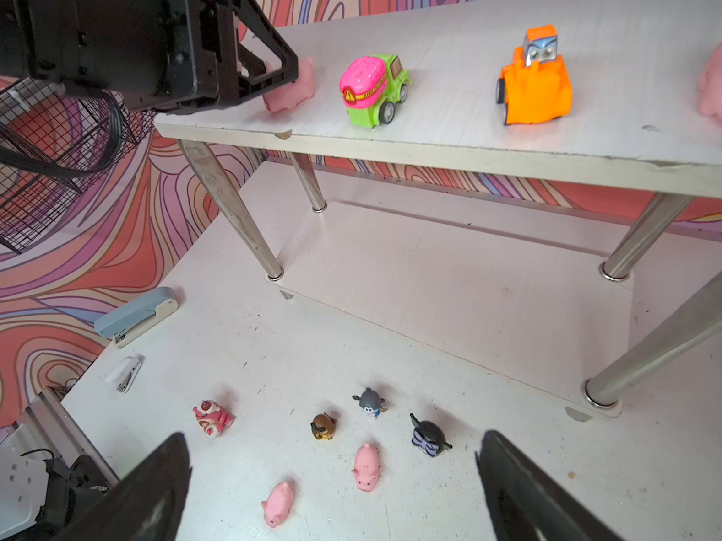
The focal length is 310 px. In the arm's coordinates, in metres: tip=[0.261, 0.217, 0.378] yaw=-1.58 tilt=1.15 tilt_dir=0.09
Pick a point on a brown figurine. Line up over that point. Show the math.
Brown figurine: at (323, 426)
Going straight down, the gripper lands at: (402, 514)
Error right in the picture ≈ -0.093 m
Error up in the picture ≈ 0.090 m
Picture right, in the arm's axes = (cos(yaw), sin(yaw)) = (cos(-1.58), sin(-1.58)) = (-0.009, -1.000)
Picture up, in the arm's axes = (-sin(yaw), cos(yaw)) = (1.000, -0.009)
Move = error right × picture right + error up × picture up = -0.093 × (-0.009, -1.000) + 0.090 × (1.000, -0.009) = (0.091, 0.092) m
Goal = tip + move = (0.261, 0.217) + (0.091, 0.092) = (0.352, 0.309) m
Distance to move = √(0.091² + 0.092²) = 0.129 m
Already lined up (within 0.02 m)? 0.129 ≥ 0.02, so no
